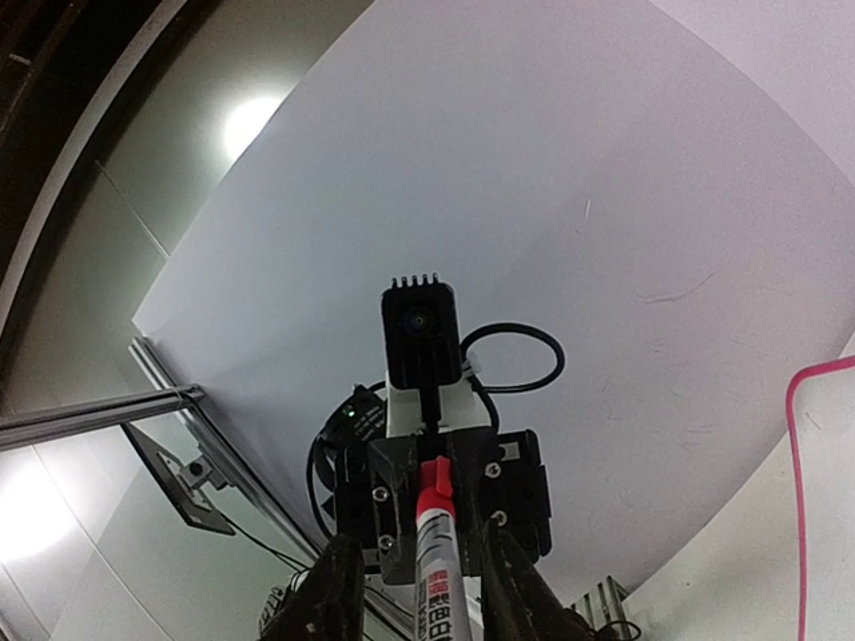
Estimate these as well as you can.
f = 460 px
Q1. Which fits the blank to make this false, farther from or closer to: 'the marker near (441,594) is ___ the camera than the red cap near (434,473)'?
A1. farther from

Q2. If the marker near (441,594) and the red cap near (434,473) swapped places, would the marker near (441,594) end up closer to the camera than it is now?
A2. no

